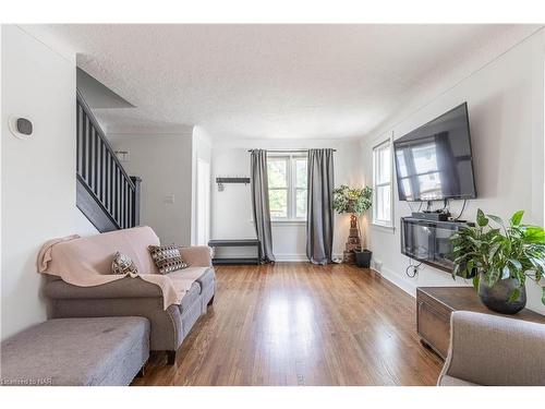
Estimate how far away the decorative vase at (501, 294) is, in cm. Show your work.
Edge pixels: (477, 294), (526, 294)
True size ≈ 29.4 cm
Size in pixels = 526 − 477 = 49 px
Focal length ≈ 280 px
Distance = focal length × true size ÷ size in pixels = 280 × 29.4 ÷ 49 = 168.0 cm
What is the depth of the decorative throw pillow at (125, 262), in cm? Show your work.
Edge pixels: (111, 268), (137, 268)
True size ≈ 20.6 cm
Size in pixels = 137 − 111 = 26 px
Distance = focal length × true size ÷ size in pixels = 280 × 20.6 ÷ 26 = 221.8 cm
